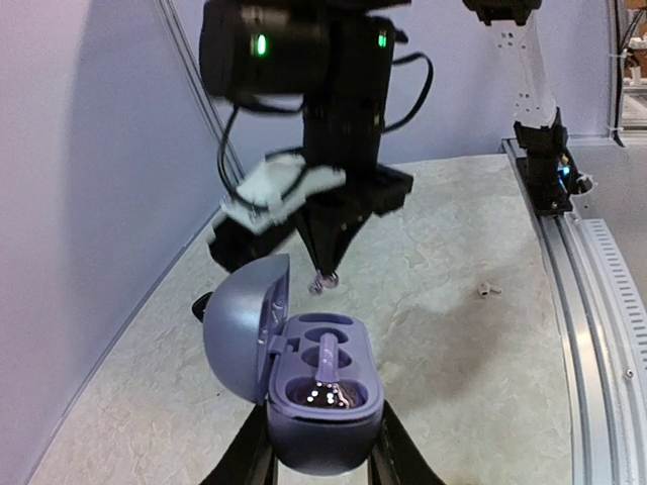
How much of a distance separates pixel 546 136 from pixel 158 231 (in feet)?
2.584

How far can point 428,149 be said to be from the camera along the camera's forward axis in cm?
78.9

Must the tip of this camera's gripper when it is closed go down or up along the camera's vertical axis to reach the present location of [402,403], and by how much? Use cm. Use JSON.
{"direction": "down", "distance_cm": 12.4}

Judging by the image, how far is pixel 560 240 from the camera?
430 mm

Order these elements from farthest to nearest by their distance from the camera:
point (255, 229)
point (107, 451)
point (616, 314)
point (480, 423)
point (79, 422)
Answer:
point (79, 422)
point (107, 451)
point (616, 314)
point (480, 423)
point (255, 229)

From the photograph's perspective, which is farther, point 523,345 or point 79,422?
point 79,422

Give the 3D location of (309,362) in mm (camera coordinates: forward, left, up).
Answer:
(89, 3, -34)

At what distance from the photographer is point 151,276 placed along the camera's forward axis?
2.278 ft

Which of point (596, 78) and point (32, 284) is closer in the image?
point (32, 284)

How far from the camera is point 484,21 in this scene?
34.2 cm

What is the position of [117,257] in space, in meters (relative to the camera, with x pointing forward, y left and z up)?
(0.615, 0.411, -0.039)

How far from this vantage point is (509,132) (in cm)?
70.6

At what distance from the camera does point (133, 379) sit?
466 millimetres

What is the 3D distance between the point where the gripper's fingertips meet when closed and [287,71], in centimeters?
17.2

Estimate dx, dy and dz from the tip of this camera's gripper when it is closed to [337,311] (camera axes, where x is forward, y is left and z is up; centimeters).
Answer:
(37.6, -2.2, -5.0)

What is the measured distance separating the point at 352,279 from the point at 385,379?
0.595 ft

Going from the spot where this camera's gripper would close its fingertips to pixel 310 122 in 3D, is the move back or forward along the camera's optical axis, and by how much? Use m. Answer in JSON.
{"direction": "forward", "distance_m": 0.129}

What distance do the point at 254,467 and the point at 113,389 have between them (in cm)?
54.8

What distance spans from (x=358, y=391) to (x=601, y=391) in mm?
353

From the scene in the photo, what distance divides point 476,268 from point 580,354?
0.193 meters

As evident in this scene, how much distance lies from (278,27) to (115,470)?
0.525 metres

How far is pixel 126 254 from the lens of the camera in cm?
63.7

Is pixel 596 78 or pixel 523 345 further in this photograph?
pixel 596 78

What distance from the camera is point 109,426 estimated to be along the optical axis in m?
0.395

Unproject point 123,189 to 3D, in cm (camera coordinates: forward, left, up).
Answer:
(63.7, 41.2, 10.1)

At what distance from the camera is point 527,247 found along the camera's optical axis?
0.445 m

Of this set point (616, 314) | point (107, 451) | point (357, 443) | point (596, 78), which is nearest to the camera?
point (357, 443)
